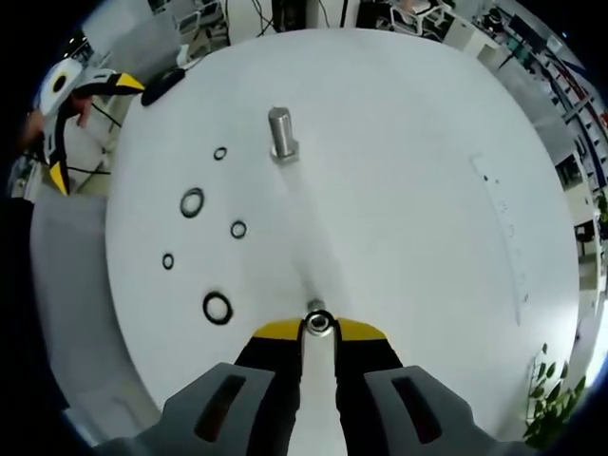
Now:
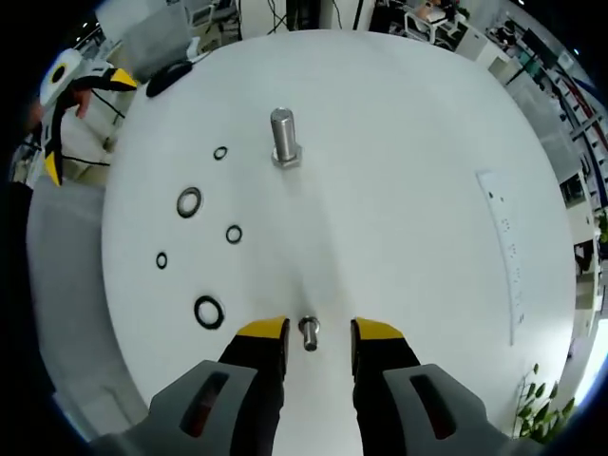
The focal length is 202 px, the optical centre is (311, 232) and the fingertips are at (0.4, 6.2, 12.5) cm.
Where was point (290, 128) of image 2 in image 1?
[287, 125]
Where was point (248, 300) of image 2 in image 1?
[254, 295]
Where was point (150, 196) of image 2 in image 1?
[153, 199]
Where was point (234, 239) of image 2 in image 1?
[239, 234]
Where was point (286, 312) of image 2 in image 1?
[293, 305]
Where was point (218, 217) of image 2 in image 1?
[221, 214]
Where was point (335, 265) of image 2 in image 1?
[337, 256]
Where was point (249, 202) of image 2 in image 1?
[250, 199]
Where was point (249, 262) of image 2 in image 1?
[253, 256]
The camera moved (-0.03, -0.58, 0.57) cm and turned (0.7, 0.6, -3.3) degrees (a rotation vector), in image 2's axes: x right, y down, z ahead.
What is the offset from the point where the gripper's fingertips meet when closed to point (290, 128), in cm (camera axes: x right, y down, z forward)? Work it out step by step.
Match in image 1: (287, 125)
Lens distortion: too large to triangulate
Estimated depth ≈ 14.9 cm
Right of the camera ≈ -1.7 cm
Down from the camera ≈ -8.5 cm
From the fingertips = (right, down, depth) − fingertips = (-1.7, -8.5, 14.9) − (0.4, 6.2, 12.5) = (-2.1, -14.7, 2.4) cm
Between the fingers? no
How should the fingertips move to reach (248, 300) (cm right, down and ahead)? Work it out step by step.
Match in image 1: (254, 295)
Lens distortion: small
Without the rotation = (254, 295) rotated by (-0.7, -0.6, 3.3) degrees = (248, 294)
Parallax in y = 294 − 300 = -6 px, too small to triangulate
Estimated depth ≈ 17.3 cm
Right of the camera ≈ -5.8 cm
Down from the camera ≈ 6.3 cm
From the fingertips = (right, down, depth) − fingertips = (-5.8, 6.3, 17.3) − (0.4, 6.2, 12.5) = (-6.2, 0.1, 4.8) cm
Between the fingers? no
